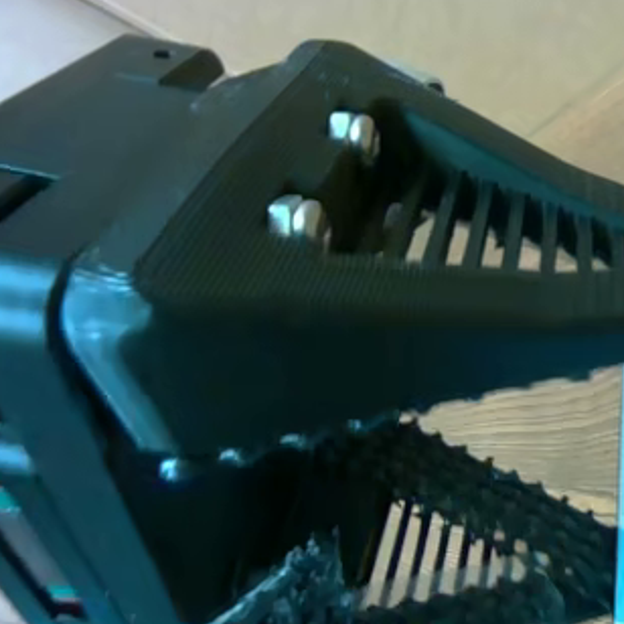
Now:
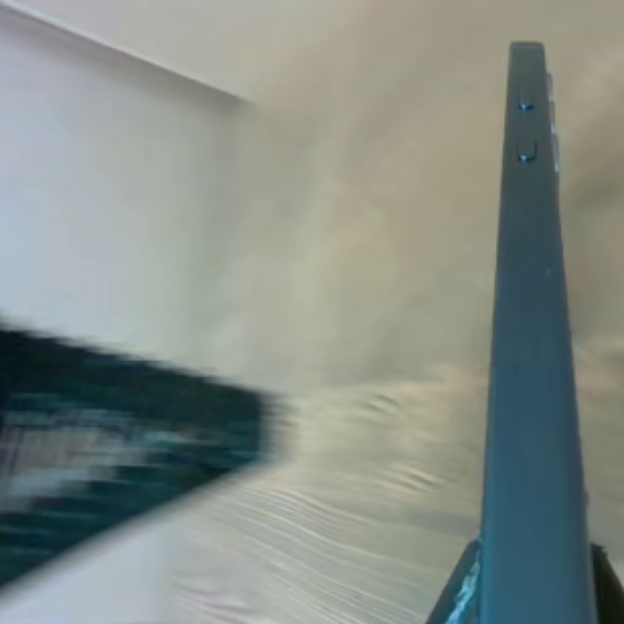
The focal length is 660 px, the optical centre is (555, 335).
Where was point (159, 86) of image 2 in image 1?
hidden
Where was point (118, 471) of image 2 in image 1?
[482, 588]
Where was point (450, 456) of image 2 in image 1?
out of view
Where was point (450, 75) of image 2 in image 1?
out of view
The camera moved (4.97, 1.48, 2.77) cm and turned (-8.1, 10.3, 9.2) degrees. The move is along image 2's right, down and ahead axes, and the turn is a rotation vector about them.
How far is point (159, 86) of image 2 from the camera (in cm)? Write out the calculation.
Match in image 1: hidden, so can't triangulate
Depth ≈ 76.1 cm
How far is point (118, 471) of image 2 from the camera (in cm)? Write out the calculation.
Match in image 1: (482, 588)
Lens distortion: small
Corrected for the turn = (482, 588) rotated by (8.1, -10.3, -9.2) degrees = (399, 510)
Parallax in x = 399 - 118 = 281 px
Pixels from centre = 399 - 555 = -156 px
Depth = (focal length * move right - pixels from centre * move ahead) / parallax = (660 * 4.97 - (-156) * 2.77) / 281 = (3280.2 - (-432.12)) / 281 = 3712.32 / 281 = 13.2 cm
